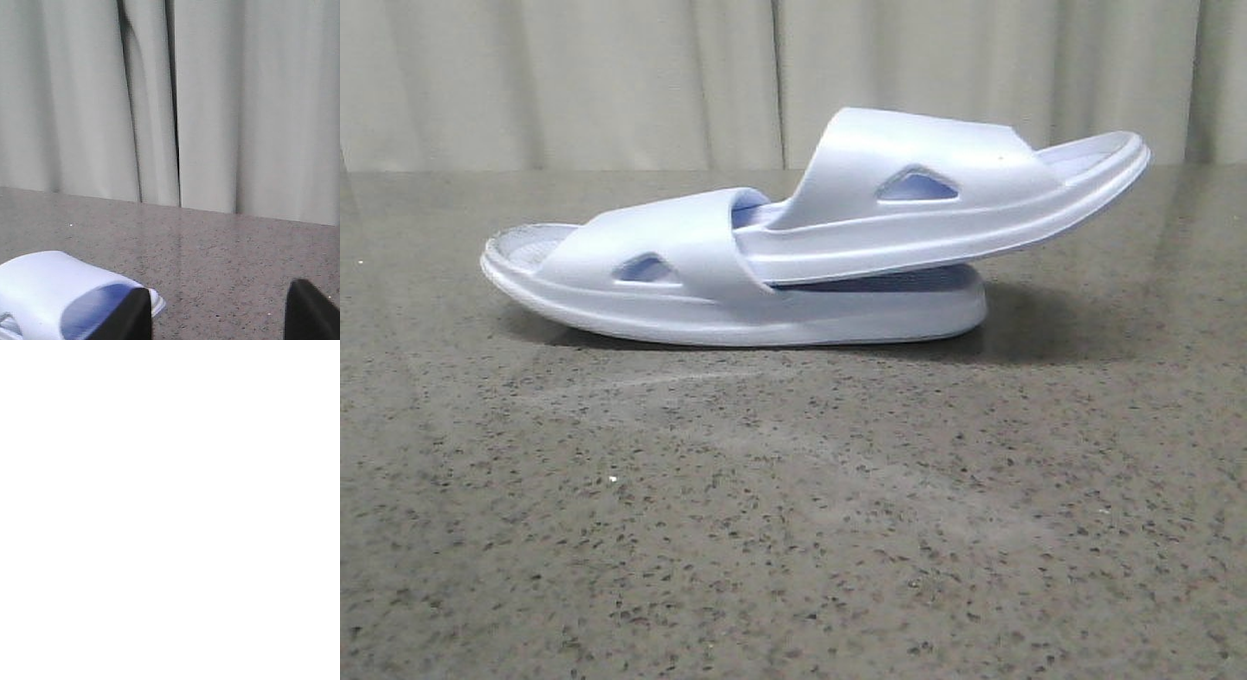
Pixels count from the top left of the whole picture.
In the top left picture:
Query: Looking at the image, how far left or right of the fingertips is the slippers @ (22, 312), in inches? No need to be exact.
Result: Approximately 5in left.
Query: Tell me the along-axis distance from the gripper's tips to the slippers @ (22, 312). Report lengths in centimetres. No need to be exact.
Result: That'd be 13cm.
